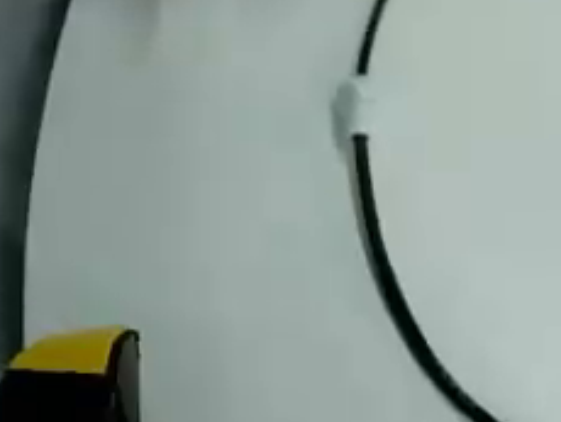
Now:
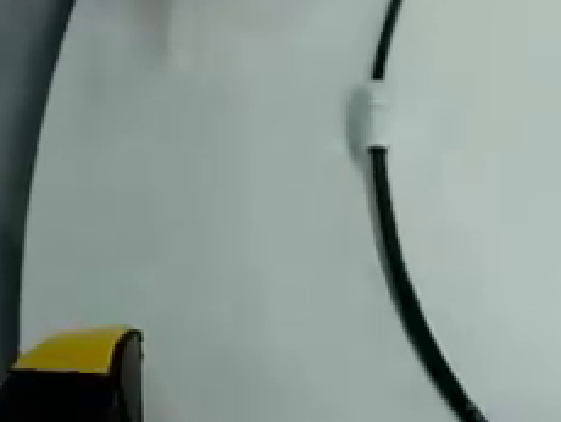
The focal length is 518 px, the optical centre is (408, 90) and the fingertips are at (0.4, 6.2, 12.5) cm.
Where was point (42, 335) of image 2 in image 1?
[39, 335]
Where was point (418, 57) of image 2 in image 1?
[401, 53]
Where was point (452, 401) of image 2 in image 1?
[435, 378]
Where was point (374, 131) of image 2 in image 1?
[358, 123]
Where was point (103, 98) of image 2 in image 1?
[101, 87]
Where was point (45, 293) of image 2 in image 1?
[45, 286]
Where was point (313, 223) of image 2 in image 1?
[301, 208]
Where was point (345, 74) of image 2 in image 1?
[331, 69]
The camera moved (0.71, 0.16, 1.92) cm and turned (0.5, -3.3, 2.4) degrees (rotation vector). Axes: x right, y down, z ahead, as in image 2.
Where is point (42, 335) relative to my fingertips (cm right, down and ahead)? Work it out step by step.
Same point in image 1: (39, 335)
Lens distortion: too large to triangulate
Depth by eye ≈ 15.7 cm
Right of the camera ≈ -15.2 cm
Down from the camera ≈ 10.2 cm
From the fingertips = (right, down, depth) − fingertips = (-15.2, 10.2, 15.7) − (0.4, 6.2, 12.5) = (-15.6, 4.0, 3.2) cm
Between the fingers? no
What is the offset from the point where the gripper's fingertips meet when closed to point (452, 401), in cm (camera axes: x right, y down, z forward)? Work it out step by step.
Same point in image 1: (435, 378)
Lens distortion: too large to triangulate
Depth by eye ≈ 15.2 cm
Right of the camera ≈ 1.5 cm
Down from the camera ≈ 10.5 cm
From the fingertips = (right, down, depth) − fingertips = (1.5, 10.5, 15.2) − (0.4, 6.2, 12.5) = (1.1, 4.3, 2.7) cm
Between the fingers? no
